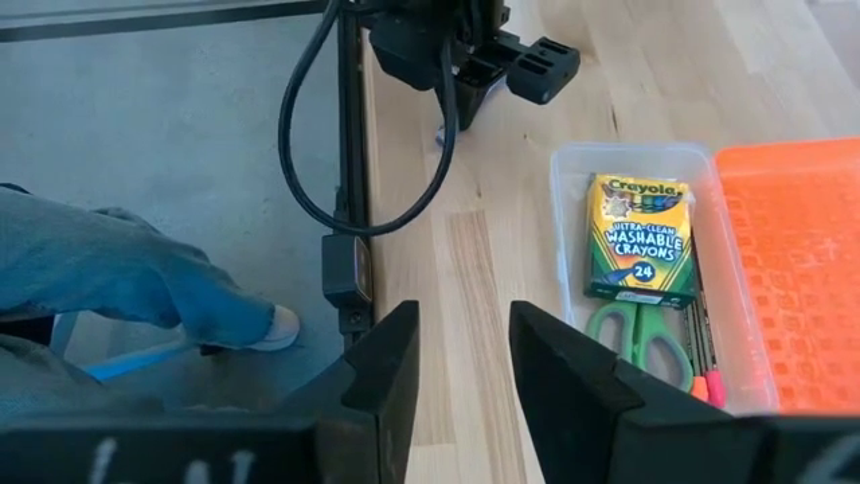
Which vertical direction, in this photo, should the gripper move to close the distance between itself and the green-handled scissors near column 644, row 338?
Down.
For the green-handled scissors near column 644, row 338 to reach the crayon box near column 641, row 234, which vertical direction in the image does it need to move?
Up.
To line up sideways with the green-handled scissors near column 644, row 338, should the gripper move to the left or to the right?
Right.
